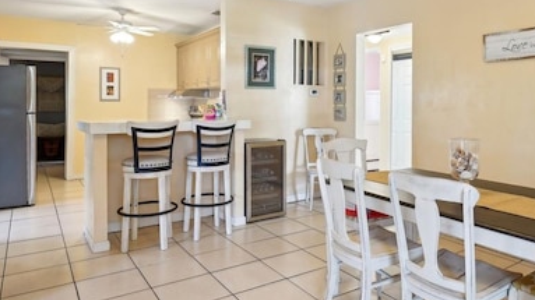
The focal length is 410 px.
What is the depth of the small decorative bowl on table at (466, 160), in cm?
222.1
